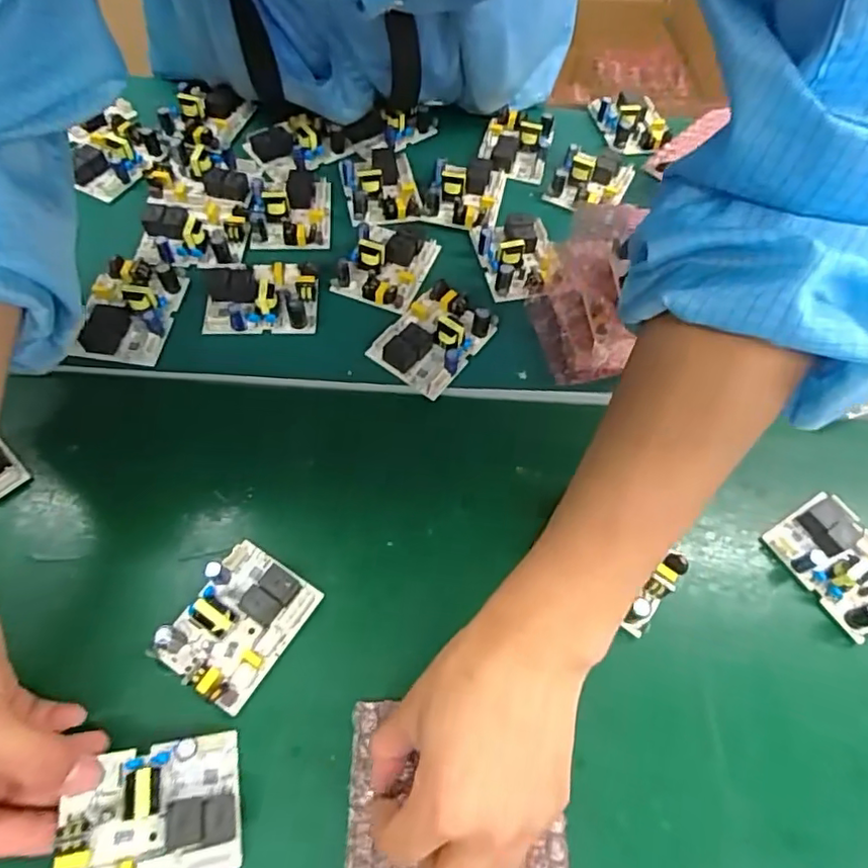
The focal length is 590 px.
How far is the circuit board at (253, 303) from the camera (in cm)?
42.9
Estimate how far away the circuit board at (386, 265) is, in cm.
45.5
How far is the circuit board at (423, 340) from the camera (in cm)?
42.4
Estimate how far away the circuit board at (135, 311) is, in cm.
41.7
